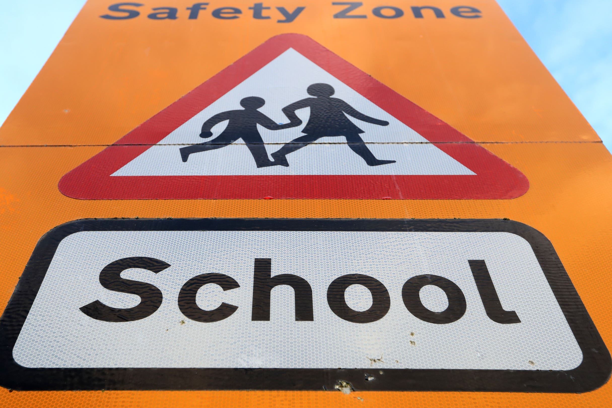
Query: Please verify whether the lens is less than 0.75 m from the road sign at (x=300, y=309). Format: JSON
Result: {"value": true}
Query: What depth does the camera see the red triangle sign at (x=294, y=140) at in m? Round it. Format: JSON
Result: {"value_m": 0.61}
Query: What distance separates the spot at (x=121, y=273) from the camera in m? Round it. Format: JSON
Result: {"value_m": 0.48}
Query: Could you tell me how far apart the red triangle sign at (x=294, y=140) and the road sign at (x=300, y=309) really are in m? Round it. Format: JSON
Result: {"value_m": 0.24}
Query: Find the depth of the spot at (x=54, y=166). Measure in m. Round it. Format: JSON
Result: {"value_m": 0.58}
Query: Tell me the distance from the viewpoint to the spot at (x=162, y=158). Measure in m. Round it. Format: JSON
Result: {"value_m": 0.58}
